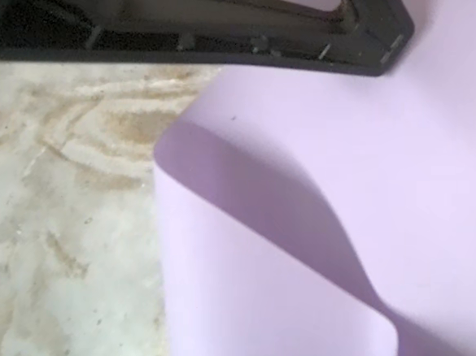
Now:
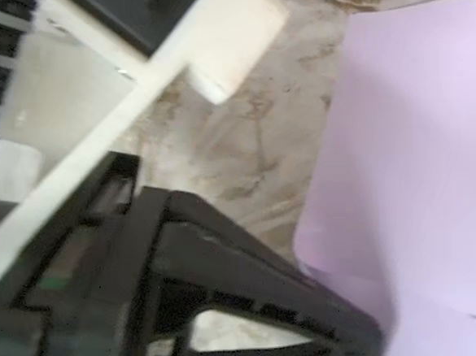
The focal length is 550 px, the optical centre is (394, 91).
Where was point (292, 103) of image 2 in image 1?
out of view
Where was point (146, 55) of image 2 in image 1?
moved
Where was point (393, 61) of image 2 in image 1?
out of view
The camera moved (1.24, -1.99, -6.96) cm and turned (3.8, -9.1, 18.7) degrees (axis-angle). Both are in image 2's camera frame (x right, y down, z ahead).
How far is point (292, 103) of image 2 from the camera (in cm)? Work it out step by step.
Same point in image 1: out of view, so can't triangulate
Estimated depth ≈ 24.1 cm
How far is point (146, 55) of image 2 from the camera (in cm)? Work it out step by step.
Same point in image 1: it moved, so can't triangulate
Estimated depth ≈ 13.2 cm
